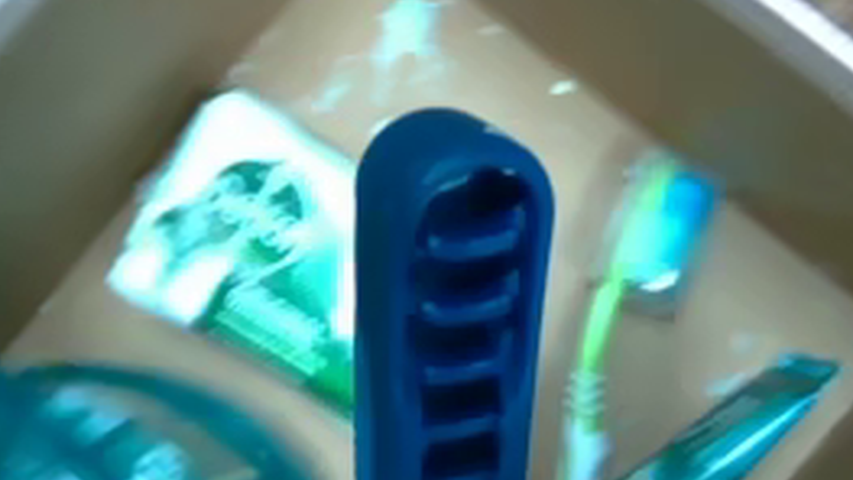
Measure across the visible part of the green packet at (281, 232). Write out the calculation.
Actual size ≈ 5.2 cm
Edge pixels: (226, 340), (326, 147)
Size in pixels = √((326 − 226)² + (340 − 147)²) = 217 px
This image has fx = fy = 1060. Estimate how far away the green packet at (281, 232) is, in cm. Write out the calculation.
Depth = focal length × actual size ÷ size in pixels = 1060 × 5.2 ÷ 217 = 25.4 cm
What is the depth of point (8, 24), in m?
0.19
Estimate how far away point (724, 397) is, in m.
0.27
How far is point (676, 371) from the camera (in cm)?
26.9
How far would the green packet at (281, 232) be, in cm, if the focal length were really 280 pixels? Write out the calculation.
Depth = focal length × actual size ÷ size in pixels = 280 × 5.2 ÷ 217 = 6.7 cm
